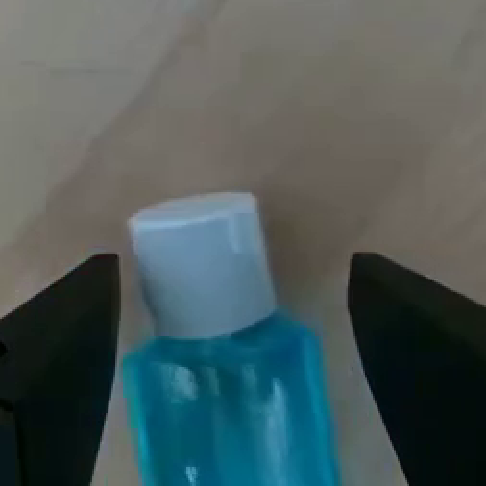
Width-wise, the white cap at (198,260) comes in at 2 centimeters.
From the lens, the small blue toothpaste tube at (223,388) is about 11 centimeters away.
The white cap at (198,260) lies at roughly 11 centimeters from the camera.
